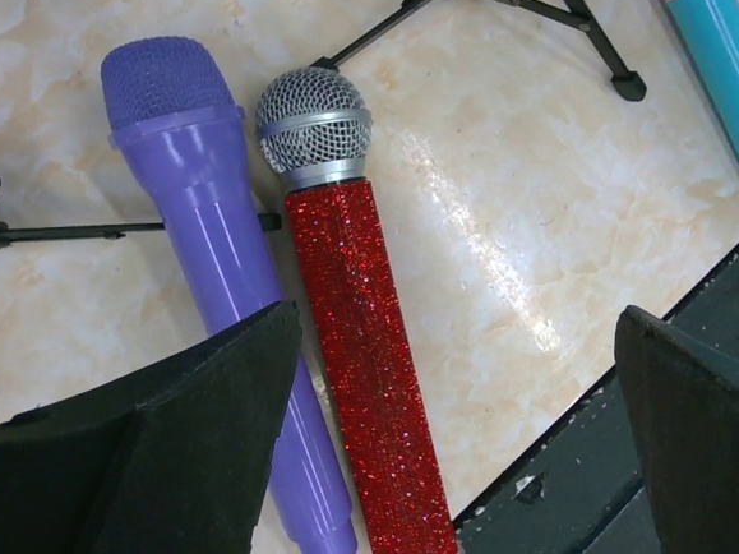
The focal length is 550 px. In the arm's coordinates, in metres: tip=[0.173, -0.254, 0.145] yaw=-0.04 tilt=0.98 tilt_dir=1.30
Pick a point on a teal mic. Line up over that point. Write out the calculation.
Teal mic: at (725, 56)
Going straight down, the gripper lands at: (379, 307)
Gap right in the image ≈ 0.207 m
Gap up in the image ≈ 0.144 m
Image right, in the arm's axes = (cos(yaw), sin(yaw)) = (cos(-0.04), sin(-0.04)) = (0.999, -0.040)
Image up, in the arm's axes = (-sin(yaw), cos(yaw)) = (0.040, 0.999)
Move = gap right · image right + gap up · image up = 0.207 · (0.999, -0.040) + 0.144 · (0.040, 0.999) = (0.213, 0.136) m
Target = tip + move = (0.173, -0.254) + (0.213, 0.136) = (0.386, -0.118) m
Length of the move = √(0.213² + 0.136²) = 0.253 m
Lined up to begin with (within 0.02 m)? 0.253 ≥ 0.02, so no
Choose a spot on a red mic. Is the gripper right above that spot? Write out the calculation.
Red mic: at (355, 324)
Going straight down, the gripper lands at: (379, 307)
Gap right in the image ≈ -0.010 m
Gap up in the image ≈ -0.007 m
Image right, in the arm's axes = (cos(yaw), sin(yaw)) = (cos(-0.04), sin(-0.04)) = (0.999, -0.040)
Image up, in the arm's axes = (-sin(yaw), cos(yaw)) = (0.040, 0.999)
Move = gap right · image right + gap up · image up = -0.010 · (0.999, -0.040) + (-0.007) · (0.040, 0.999) = (-0.010, -0.007) m
Target = tip + move = (0.173, -0.254) + (-0.010, -0.007) = (0.163, -0.261) m
Length of the move = √((-0.010)² + (-0.007)²) = 0.012 m
Lined up (within 0.02 m)? 0.012 < 0.02, so yes
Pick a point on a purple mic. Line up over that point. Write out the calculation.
Purple mic: at (201, 209)
Going straight down, the gripper lands at: (379, 307)
Gap right in the image ≈ -0.072 m
Gap up in the image ≈ 0.037 m
Image right, in the arm's axes = (cos(yaw), sin(yaw)) = (cos(-0.04), sin(-0.04)) = (0.999, -0.040)
Image up, in the arm's axes = (-sin(yaw), cos(yaw)) = (0.040, 0.999)
Move = gap right · image right + gap up · image up = -0.072 · (0.999, -0.040) + 0.037 · (0.040, 0.999) = (-0.070, 0.040) m
Target = tip + move = (0.173, -0.254) + (-0.070, 0.040) = (0.103, -0.214) m
Length of the move = √((-0.070)² + 0.040²) = 0.081 m
Lined up to begin with (within 0.02 m)? 0.081 ≥ 0.02, so no
